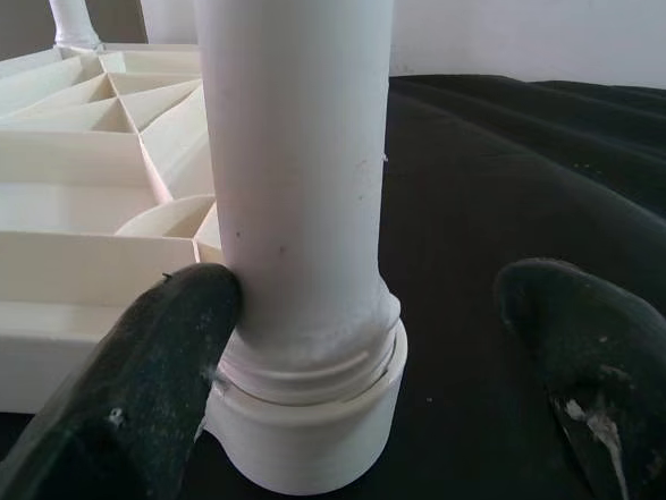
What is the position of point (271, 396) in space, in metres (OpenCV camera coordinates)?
(-0.014, 0.033, 0.105)

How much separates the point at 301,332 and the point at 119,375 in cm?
4.4

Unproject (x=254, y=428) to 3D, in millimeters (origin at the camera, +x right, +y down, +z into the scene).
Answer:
(-18, 42, 108)

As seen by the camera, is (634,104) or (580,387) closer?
(580,387)

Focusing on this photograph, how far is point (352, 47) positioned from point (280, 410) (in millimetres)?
79

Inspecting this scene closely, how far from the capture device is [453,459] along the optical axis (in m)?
0.135

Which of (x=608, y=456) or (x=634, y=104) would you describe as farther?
(x=634, y=104)

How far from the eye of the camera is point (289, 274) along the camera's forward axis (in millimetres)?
94

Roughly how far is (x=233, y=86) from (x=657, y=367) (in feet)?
0.257

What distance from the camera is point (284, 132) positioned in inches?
3.21

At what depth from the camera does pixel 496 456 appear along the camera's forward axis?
13.6cm

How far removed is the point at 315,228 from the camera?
90 mm

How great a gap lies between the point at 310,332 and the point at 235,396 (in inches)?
0.96

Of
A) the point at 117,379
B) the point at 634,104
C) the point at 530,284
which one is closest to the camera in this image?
the point at 117,379

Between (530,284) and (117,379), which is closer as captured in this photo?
(117,379)

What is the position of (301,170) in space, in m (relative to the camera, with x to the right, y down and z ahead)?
(-0.006, -0.015, 0.085)

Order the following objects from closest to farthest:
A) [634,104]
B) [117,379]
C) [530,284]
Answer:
[117,379], [530,284], [634,104]

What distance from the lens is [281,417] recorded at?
10.6 centimetres

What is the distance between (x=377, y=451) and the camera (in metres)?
0.131

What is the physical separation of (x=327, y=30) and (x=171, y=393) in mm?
62

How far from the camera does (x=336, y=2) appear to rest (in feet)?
0.239

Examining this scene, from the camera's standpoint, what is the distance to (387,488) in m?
0.128

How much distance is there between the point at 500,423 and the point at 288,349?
8.3 centimetres
